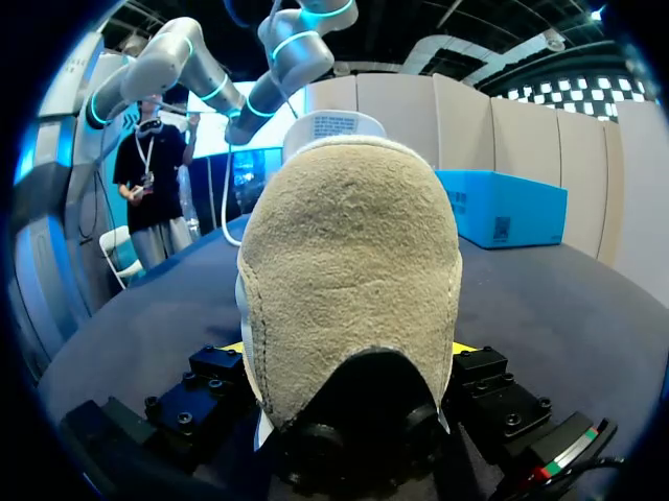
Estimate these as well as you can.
viewer distance to the spot at pixel (355,140): 6 cm
the spot at pixel (487,337) or the spot at pixel (439,214) farther away: the spot at pixel (487,337)
camera-to-spot at pixel (387,108) distance: 155 cm
